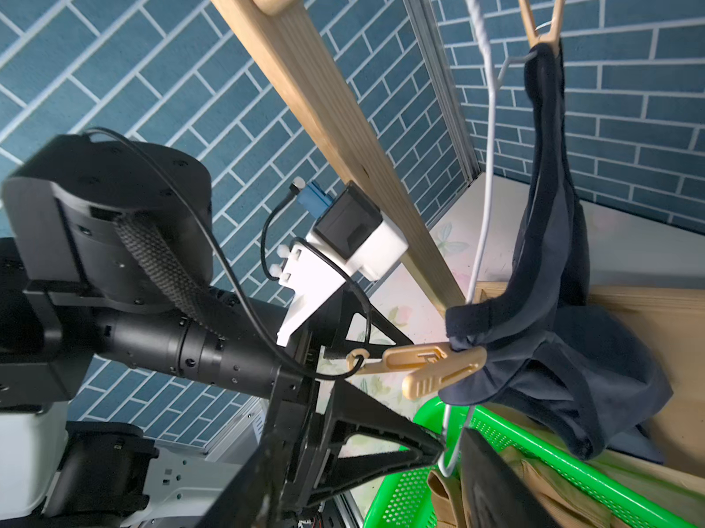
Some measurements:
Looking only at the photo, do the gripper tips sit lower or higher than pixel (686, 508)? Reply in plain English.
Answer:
In the photo, the gripper tips appear higher than pixel (686, 508).
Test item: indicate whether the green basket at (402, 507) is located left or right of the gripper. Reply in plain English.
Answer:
Going by the photo, right.
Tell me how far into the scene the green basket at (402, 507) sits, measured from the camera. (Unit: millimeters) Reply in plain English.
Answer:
It's about 429 millimeters away.
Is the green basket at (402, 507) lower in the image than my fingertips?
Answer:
Yes.
